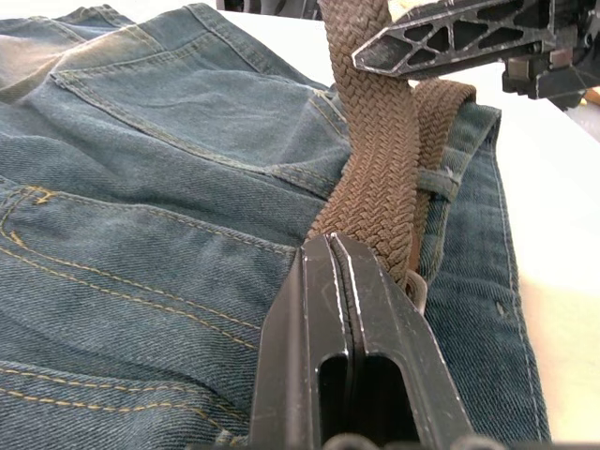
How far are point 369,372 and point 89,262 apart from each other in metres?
0.116

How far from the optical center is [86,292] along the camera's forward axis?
0.409 feet

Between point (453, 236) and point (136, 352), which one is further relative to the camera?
point (453, 236)

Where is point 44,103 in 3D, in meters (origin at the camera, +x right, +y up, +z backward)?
(-0.151, 0.072, -0.217)

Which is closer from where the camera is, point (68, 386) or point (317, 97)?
point (68, 386)

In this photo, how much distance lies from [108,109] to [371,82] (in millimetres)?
162

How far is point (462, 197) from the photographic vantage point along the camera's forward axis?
0.179 metres

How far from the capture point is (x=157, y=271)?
0.437 feet

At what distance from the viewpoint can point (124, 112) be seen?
226 mm

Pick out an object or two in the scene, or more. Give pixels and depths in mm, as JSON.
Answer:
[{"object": "braided belt", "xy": [376, 159], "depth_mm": 133}]

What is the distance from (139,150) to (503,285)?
17.6 centimetres

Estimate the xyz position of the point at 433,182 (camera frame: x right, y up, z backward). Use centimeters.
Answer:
(6.2, 1.9, -16.5)

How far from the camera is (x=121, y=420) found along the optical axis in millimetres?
96

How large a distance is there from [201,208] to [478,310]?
118 millimetres

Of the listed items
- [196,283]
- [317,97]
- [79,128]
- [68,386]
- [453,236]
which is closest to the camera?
[68,386]

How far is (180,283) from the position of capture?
0.427ft

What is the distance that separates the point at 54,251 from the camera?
137 mm

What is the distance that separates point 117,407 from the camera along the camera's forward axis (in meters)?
0.099
